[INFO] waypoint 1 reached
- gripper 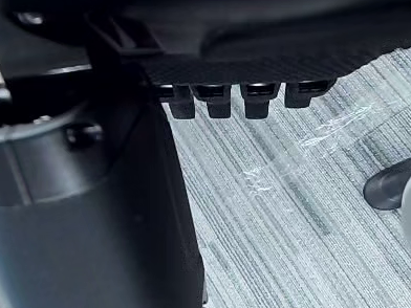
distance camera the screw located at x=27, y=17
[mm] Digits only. 48
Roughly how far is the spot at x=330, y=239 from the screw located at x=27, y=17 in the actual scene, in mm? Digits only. 617
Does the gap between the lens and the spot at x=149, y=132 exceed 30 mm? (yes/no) Yes
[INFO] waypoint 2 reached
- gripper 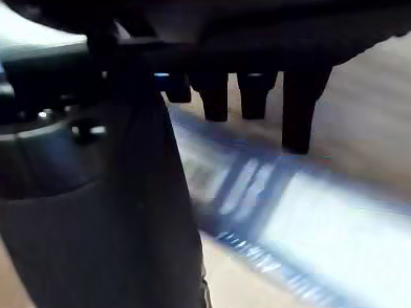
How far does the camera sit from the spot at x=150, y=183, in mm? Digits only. 67
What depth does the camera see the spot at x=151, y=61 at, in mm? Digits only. 67
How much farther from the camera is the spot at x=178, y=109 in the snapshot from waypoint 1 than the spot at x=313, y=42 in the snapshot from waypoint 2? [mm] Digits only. 69
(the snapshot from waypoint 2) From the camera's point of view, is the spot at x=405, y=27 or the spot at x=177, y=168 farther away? spot at x=177, y=168
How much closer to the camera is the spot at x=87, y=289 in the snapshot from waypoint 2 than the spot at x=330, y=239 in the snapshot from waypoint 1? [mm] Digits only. 511
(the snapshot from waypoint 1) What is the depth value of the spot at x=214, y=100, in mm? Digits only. 130
